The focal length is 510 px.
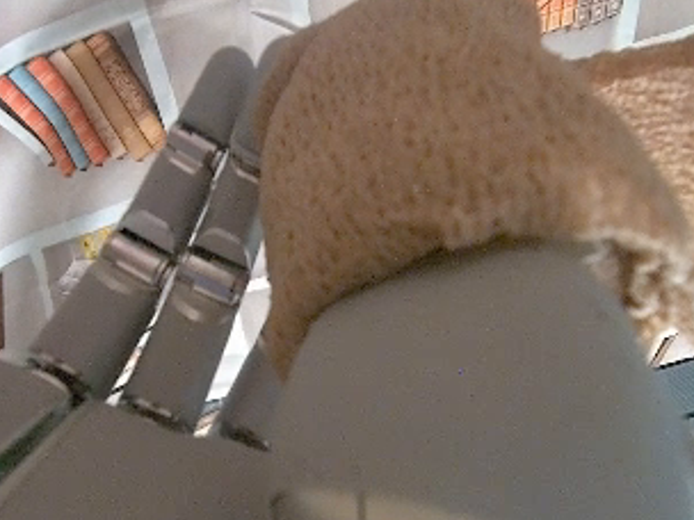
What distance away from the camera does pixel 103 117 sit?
473 mm

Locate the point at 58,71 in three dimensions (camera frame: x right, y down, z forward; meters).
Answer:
(-0.271, -0.162, 0.461)

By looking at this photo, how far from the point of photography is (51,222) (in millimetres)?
500

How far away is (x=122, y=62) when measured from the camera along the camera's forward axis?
463 millimetres

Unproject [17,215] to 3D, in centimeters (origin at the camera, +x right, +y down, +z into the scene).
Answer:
(-34.5, -4.4, 49.5)

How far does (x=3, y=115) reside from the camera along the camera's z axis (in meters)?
0.455

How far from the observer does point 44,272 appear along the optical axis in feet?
1.706

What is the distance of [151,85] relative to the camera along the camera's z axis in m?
0.474

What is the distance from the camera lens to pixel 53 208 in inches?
19.53

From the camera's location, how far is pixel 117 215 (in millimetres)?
499

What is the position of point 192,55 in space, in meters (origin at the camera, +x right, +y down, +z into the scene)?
(-0.146, -0.174, 0.480)

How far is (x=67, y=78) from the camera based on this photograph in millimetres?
464
